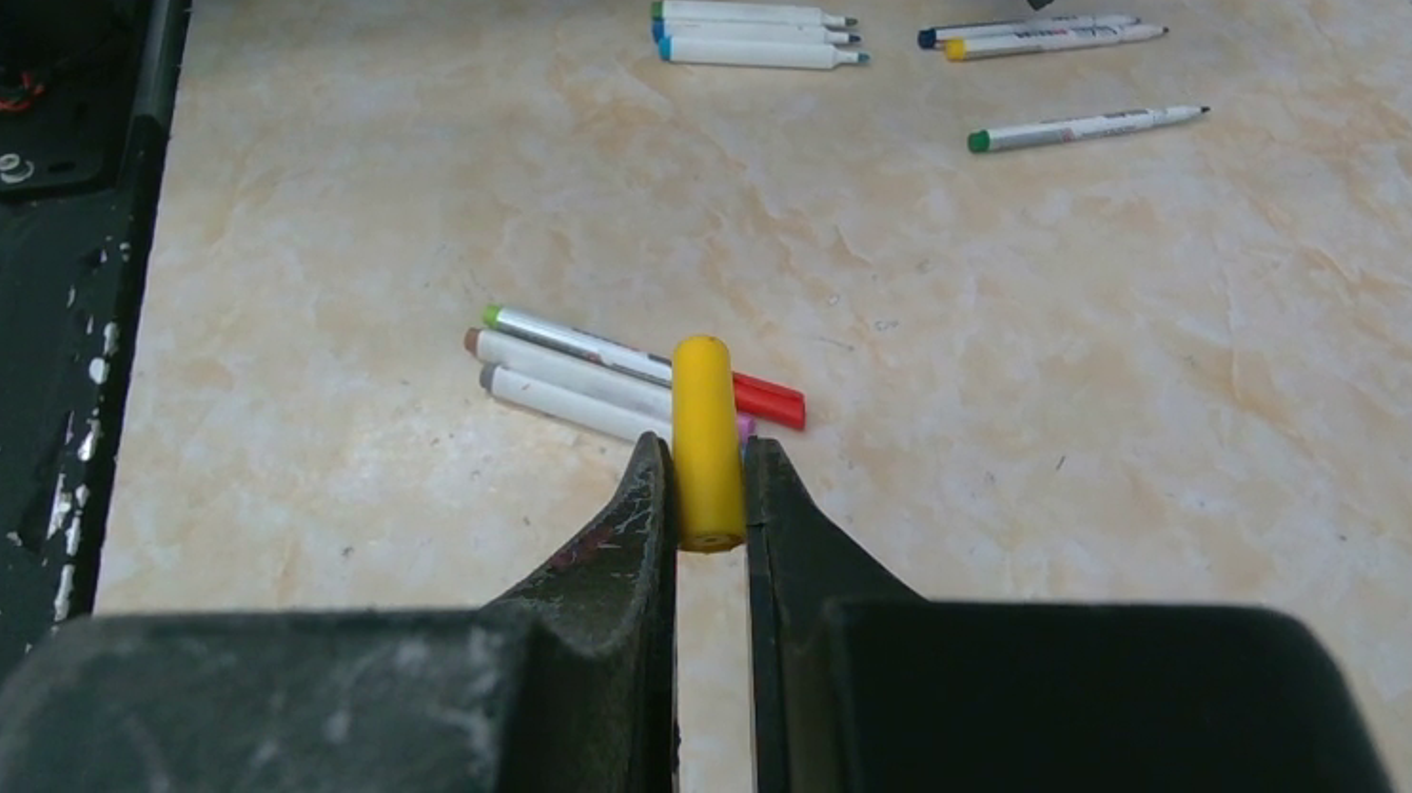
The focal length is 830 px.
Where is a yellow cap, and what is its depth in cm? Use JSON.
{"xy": [706, 464], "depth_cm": 12.8}
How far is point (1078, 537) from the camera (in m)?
0.313
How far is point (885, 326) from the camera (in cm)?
35.8
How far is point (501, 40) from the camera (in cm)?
44.0
